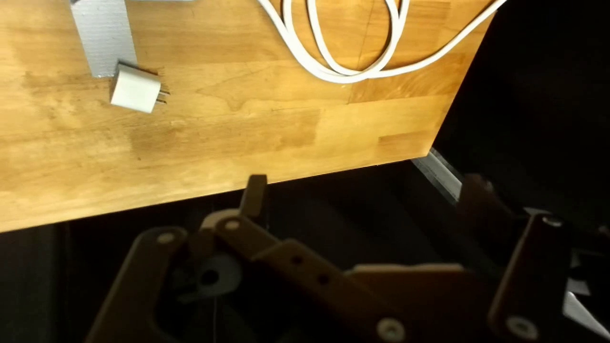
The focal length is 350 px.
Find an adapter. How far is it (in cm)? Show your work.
Position in the image: (136, 89)
Edge pixels: (133, 110), (142, 70)
Size in pixels = √((142 - 133)² + (110 - 70)²) = 41 px
Real size ≈ 4.6 cm
Depth = focal length · real size / size in pixels = 350 · 4.6 / 41 = 39.3 cm
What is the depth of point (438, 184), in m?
0.74
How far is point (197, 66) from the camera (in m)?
0.42
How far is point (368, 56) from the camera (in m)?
0.50
